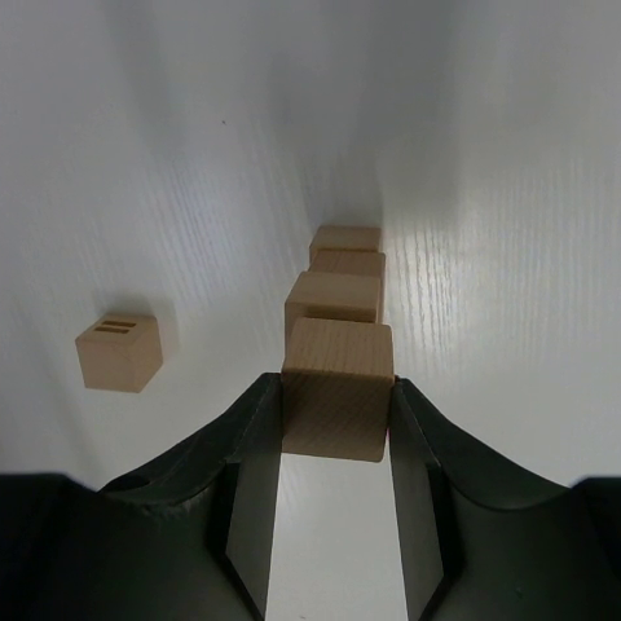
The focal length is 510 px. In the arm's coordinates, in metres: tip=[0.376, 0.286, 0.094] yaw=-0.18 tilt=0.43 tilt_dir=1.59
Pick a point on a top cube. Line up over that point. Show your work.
Top cube: at (335, 408)
Going straight down, the gripper lands at: (332, 390)
Error right in the image ≈ 0.002 m
Error up in the image ≈ 0.001 m
Image right, in the arm's axes = (cos(yaw), sin(yaw)) = (cos(-0.18), sin(-0.18)) = (0.984, -0.179)
Image up, in the arm's axes = (-sin(yaw), cos(yaw)) = (0.179, 0.984)
Move = error right × image right + error up × image up = 0.002 × (0.984, -0.179) + 0.001 × (0.179, 0.984) = (0.002, 0.001) m
New position = tip + move = (0.376, 0.286) + (0.002, 0.001) = (0.378, 0.287) m
Distance to move = √(0.002² + 0.001²) = 0.002 m
Lined up already (within 0.02 m)? 0.002 < 0.02, so yes
